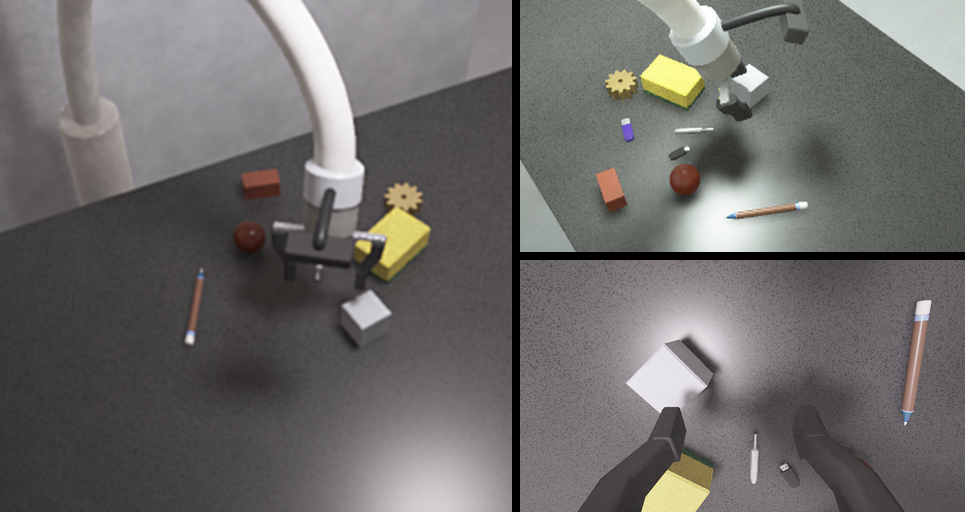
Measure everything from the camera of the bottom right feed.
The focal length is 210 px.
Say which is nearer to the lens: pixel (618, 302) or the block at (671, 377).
block at (671, 377)
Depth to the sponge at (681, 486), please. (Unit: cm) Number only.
18.1
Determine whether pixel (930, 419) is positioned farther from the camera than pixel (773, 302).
Yes
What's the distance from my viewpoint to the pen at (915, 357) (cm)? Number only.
18.4
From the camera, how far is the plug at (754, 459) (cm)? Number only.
21.0
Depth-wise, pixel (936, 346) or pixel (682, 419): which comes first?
pixel (682, 419)
